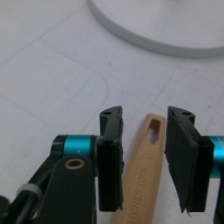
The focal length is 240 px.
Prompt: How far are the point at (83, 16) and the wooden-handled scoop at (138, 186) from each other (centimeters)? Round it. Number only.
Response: 20

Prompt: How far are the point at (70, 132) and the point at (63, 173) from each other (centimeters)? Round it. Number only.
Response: 11

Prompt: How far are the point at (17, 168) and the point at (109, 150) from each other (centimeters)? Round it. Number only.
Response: 11

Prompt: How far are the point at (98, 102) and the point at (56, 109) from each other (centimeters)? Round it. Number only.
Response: 3

